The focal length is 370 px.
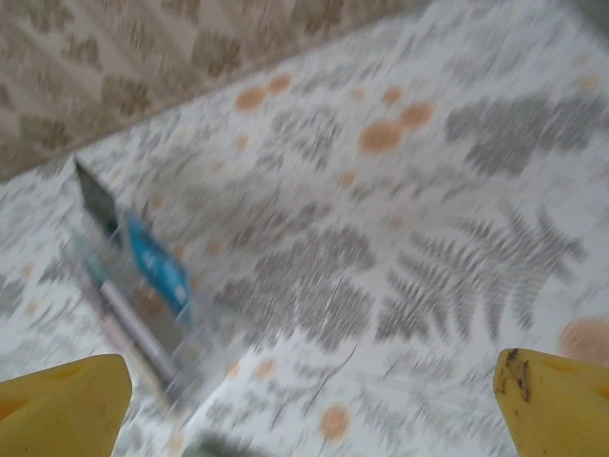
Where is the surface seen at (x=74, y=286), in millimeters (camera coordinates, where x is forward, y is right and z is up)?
(402, -254, -63)

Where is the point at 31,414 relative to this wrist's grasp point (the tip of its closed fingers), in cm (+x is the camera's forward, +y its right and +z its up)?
(-2.9, -4.9, 0.3)

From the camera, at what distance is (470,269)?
27.7 cm

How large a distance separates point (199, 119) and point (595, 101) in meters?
0.41

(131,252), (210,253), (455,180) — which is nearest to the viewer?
(131,252)

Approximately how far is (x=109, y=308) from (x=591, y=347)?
35.1cm

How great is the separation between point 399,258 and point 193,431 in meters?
0.21

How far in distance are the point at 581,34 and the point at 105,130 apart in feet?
1.94

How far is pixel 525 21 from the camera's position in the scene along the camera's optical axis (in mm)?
369

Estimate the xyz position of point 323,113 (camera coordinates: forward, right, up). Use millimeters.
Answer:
(401, 17, 123)

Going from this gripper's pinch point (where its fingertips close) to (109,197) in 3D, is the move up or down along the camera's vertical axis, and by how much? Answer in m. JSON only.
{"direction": "up", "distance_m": 0.059}

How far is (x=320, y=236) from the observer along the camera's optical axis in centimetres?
33.2

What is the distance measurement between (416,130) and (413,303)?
166 mm

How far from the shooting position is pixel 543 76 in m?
0.33

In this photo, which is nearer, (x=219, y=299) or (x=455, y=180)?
(x=455, y=180)

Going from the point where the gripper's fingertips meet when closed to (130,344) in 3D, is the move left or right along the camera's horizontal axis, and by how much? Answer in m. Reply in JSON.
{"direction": "left", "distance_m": 0.136}

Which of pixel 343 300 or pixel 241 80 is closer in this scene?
pixel 343 300

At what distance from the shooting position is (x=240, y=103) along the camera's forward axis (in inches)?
17.85

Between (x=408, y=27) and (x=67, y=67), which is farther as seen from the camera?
(x=67, y=67)

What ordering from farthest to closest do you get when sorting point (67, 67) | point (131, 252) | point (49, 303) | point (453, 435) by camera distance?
1. point (67, 67)
2. point (49, 303)
3. point (131, 252)
4. point (453, 435)

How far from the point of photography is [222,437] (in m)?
0.28

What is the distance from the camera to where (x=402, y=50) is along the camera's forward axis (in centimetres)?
40.6

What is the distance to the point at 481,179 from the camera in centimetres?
30.7

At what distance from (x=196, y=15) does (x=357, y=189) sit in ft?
0.96

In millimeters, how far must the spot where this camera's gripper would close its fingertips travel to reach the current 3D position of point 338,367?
196

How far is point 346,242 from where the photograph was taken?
12.63 inches

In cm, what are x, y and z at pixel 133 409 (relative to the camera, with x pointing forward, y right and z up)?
(31.2, -14.8, -15.4)
